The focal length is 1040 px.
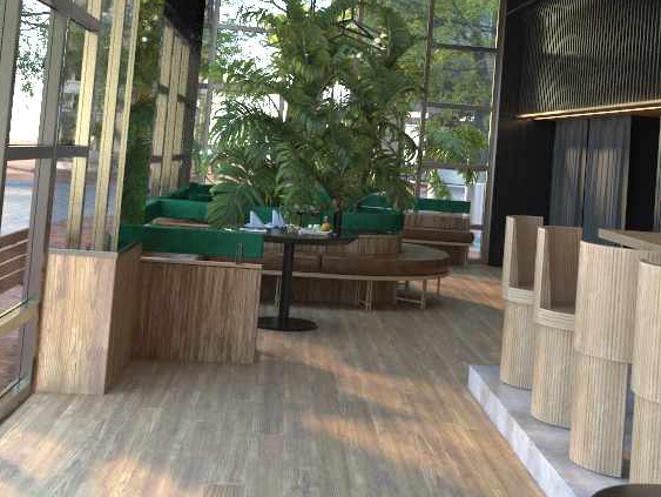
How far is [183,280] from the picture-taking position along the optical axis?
22.8 feet

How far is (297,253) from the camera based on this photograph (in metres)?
9.52

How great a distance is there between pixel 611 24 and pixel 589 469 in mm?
6394

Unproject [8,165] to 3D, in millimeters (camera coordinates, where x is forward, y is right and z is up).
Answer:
(5154, -1553, 410)

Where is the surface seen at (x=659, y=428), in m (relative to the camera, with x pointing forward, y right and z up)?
(3.80, 1.18, -0.64)

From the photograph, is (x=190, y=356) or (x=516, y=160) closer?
(x=190, y=356)

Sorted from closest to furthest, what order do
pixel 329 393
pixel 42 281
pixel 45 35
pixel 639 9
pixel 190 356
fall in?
pixel 45 35
pixel 42 281
pixel 329 393
pixel 190 356
pixel 639 9

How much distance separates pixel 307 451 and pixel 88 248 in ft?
5.66

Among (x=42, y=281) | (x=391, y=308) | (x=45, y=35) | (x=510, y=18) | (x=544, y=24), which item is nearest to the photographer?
(x=45, y=35)

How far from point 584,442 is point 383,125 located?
20.6ft

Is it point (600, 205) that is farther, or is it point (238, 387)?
point (600, 205)

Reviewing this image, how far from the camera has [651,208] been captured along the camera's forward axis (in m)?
11.0

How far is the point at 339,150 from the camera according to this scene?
32.4 feet

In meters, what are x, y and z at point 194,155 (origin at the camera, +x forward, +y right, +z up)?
(10.09, -1.30, 0.89)

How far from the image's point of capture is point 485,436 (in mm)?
5638

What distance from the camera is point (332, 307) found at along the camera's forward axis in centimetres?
965

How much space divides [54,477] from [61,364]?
1446 mm

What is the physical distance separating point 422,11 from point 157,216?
593cm

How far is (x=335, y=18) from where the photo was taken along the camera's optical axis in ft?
34.9

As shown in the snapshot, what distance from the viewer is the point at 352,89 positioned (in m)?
10.4

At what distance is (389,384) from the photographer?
264 inches

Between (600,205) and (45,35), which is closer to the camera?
(45,35)

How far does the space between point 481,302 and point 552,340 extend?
17.3 ft
